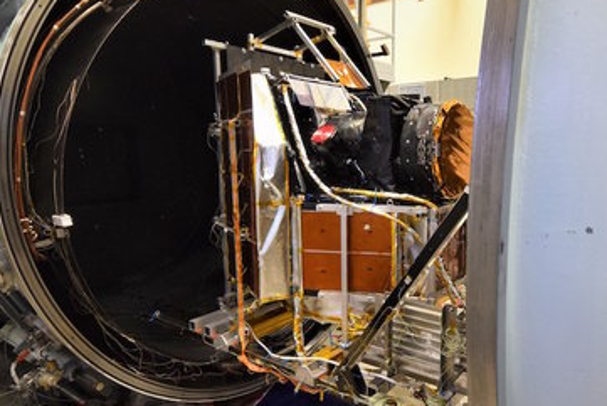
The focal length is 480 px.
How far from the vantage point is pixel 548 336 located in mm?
561

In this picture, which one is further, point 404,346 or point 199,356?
point 199,356

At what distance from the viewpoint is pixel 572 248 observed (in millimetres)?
547

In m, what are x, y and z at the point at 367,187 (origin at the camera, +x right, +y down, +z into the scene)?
(0.25, -0.05, 1.75)

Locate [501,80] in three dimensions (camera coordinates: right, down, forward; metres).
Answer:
(0.23, -0.14, 0.53)

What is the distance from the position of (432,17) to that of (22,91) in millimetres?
6286

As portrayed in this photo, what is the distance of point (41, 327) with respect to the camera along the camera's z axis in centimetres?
190

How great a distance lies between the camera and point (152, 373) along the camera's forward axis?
2.00 m

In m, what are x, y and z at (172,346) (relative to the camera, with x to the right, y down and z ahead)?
(-0.52, 0.60, 2.08)

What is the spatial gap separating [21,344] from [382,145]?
1551 millimetres

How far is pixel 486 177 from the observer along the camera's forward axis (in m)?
0.53

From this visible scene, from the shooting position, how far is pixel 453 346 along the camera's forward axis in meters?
1.40

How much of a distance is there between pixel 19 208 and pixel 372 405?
4.20ft

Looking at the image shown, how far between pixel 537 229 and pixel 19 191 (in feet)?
5.37

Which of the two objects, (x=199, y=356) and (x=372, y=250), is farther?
(x=199, y=356)

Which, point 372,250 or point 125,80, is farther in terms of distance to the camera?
point 125,80

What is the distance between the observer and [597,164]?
531 mm

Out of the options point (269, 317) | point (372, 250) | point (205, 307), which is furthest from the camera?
point (205, 307)

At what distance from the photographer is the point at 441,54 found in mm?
6823

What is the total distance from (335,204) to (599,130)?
1045mm

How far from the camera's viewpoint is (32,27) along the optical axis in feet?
5.52

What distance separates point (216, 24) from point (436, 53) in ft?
18.0

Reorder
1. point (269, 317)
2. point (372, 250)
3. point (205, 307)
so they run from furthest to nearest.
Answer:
1. point (205, 307)
2. point (269, 317)
3. point (372, 250)
